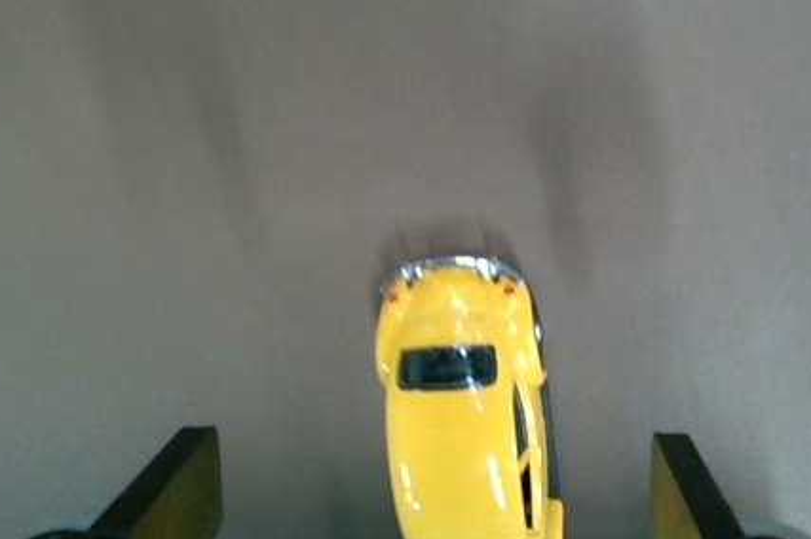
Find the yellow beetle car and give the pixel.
462,456
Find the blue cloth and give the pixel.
not in view
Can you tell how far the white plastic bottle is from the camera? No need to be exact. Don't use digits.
can't see any white plastic bottle
